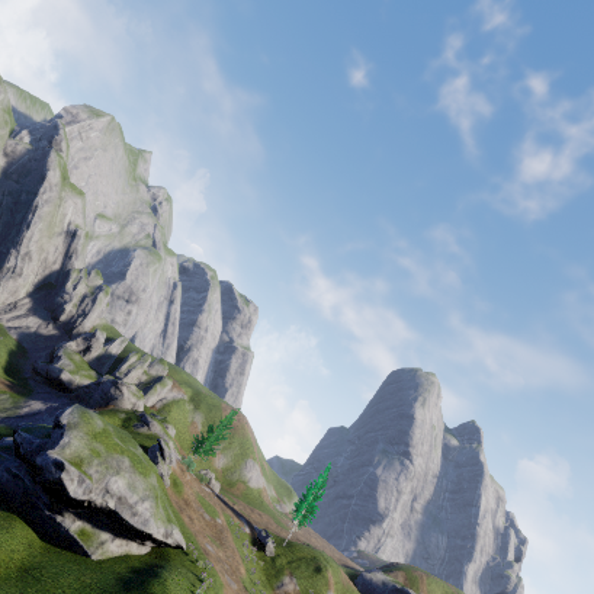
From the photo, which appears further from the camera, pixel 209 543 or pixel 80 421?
pixel 209 543

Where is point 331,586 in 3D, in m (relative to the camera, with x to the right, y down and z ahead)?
(3.74, 31.69, 55.59)

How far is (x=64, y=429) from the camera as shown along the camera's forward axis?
34284mm

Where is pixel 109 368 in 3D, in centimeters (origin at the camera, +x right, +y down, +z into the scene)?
(-2960, 1066, 7419)

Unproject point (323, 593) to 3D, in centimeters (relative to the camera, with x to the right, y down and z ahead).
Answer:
(267, 3134, 5369)

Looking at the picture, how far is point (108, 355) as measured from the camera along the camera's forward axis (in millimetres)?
73399

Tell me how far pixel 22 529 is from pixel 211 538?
18.6 meters

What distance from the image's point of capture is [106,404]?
57.7m

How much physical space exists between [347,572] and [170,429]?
31661mm

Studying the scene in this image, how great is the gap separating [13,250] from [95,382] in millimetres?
31712

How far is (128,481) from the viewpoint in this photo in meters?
35.1

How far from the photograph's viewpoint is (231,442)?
251 ft

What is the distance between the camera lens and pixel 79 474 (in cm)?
3198

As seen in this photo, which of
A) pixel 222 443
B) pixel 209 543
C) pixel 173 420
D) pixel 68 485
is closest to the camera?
pixel 68 485

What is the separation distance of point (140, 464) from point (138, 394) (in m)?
23.5

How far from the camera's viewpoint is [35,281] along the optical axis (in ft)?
255

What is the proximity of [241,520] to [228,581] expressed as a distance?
19.3 m

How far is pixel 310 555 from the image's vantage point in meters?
58.4

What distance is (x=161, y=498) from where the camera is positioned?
130ft

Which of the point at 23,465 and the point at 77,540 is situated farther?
the point at 23,465

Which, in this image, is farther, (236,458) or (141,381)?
(236,458)

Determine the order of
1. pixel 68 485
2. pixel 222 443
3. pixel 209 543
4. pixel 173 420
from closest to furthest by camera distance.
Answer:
pixel 68 485
pixel 209 543
pixel 173 420
pixel 222 443

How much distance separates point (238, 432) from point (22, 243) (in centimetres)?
4746
